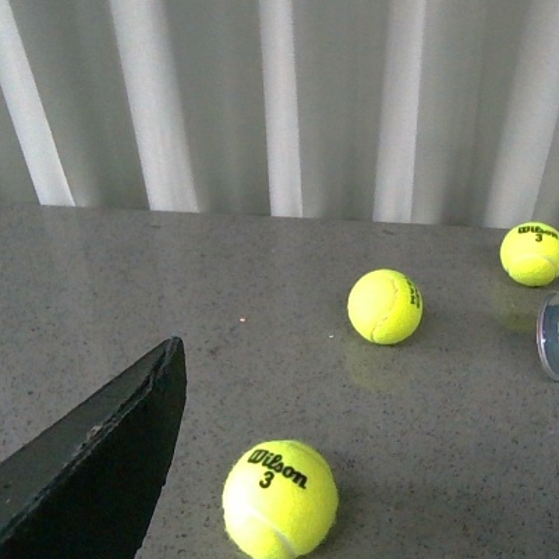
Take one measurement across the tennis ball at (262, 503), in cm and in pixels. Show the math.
True span ≈ 6.5 cm
Endpoints: (223, 508), (336, 494)
Apparent span = √((336 − 223)² + (508 − 494)²) = 114 px
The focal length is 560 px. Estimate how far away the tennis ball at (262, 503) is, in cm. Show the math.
Distance from the camera = focal length × true span / apparent span = 560 × 6.5 / 114 = 31.9 cm
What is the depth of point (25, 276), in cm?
56.5
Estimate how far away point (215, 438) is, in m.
0.41
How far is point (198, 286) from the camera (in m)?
0.57
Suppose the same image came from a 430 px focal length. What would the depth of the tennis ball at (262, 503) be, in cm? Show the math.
Distance from the camera = focal length × true span / apparent span = 430 × 6.5 / 114 = 24.5 cm
